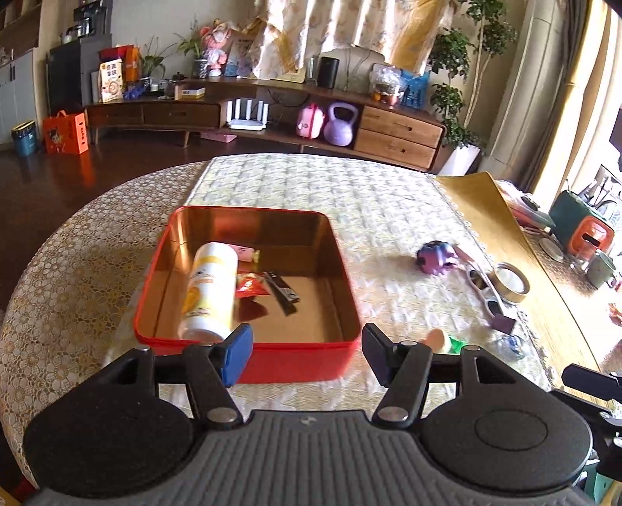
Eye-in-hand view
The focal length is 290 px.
The white bottle at (212, 290) is how far from the camera?
=> In camera coordinates, the white bottle at (212, 290) has a depth of 244 millimetres.
Depth of the surface at (161, 106) minus depth of the worktop at (58, 304)?
=> Relative to the worktop at (58, 304), the surface at (161, 106) is further back by 1269 millimetres.
Estimate the camera's range to the red tin at (298, 362).
=> Along the camera's viewing axis, the red tin at (298, 362) is 218 millimetres out.
Verify: the surface at (189, 252) has smaller depth from the camera than the surface at (353, 25).
=> Yes
What is the depth value of the surface at (491, 80)?
=> From the lens, the surface at (491, 80) is about 1337 millimetres away.
